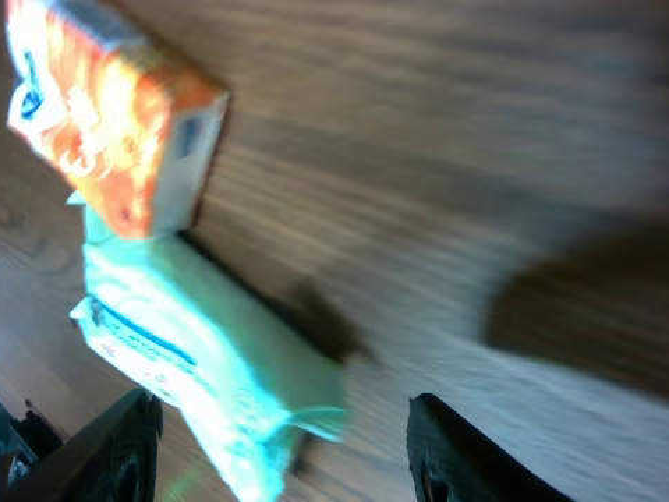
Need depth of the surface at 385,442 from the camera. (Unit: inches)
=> 5.5 inches.
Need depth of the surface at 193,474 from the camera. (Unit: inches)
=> 8.8 inches.
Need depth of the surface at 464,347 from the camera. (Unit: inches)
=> 4.5 inches.
